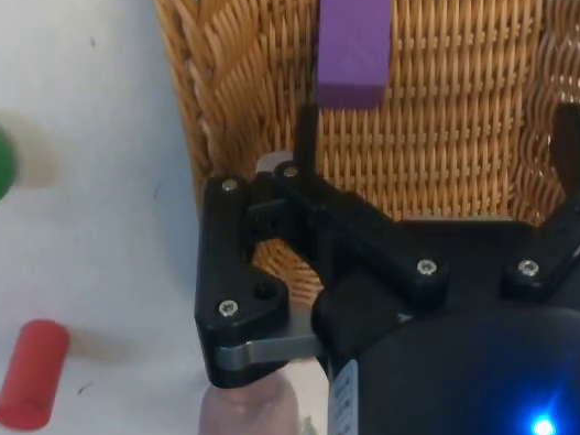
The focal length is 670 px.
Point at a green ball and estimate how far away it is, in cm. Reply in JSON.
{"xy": [0, 159], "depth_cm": 31.1}
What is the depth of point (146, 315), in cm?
41.7
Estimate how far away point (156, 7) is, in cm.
24.0
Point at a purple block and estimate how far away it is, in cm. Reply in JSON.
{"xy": [354, 11], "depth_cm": 28.5}
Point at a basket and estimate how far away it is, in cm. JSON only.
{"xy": [511, 28], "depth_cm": 31.5}
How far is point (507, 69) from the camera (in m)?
0.329
